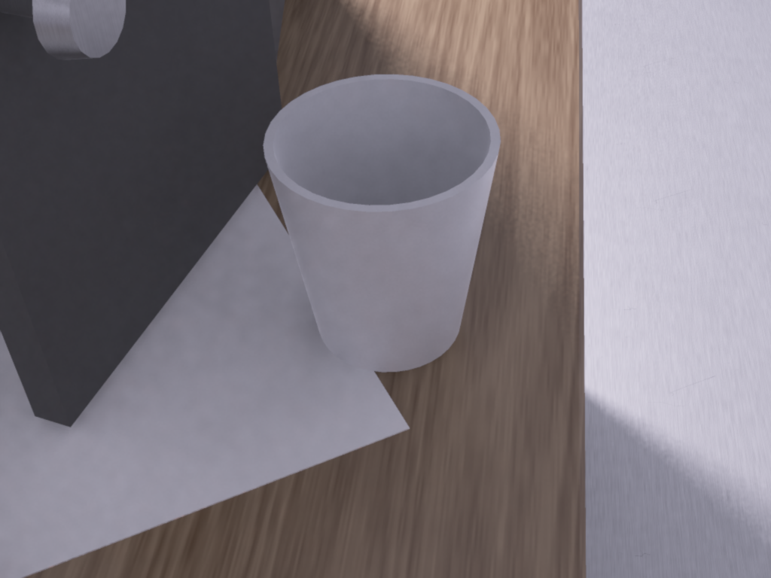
Give the depth of the cup at (385, 254) relative to the camera. (in centimetres) Use a full sentence. -> The distance from the camera to the cup at (385, 254) is 31.5 centimeters.
From the camera's point of view, is the spot at pixel (22, 37) or the spot at pixel (137, 221) farther away? Use a full sentence. -> From the camera's viewpoint, the farther of the spot at pixel (137, 221) and the spot at pixel (22, 37) is the spot at pixel (137, 221).
Please report the distance between the lens and the spot at pixel (338, 174). (in centimetres) Use a full sentence. -> The scene depth at the spot at pixel (338, 174) is 36.7 centimeters.
Looking at this photo, is the spot at pixel (43, 98) or the spot at pixel (586, 92) farther from where the picture was taken? Use a full sentence. -> For the spot at pixel (43, 98) versus the spot at pixel (586, 92), the deeper object is the spot at pixel (586, 92).
How far from the camera would you say the spot at pixel (412, 359) is in centimetres? Use a full sentence. -> Looking through the camera, the spot at pixel (412, 359) is about 35.9 centimeters away.
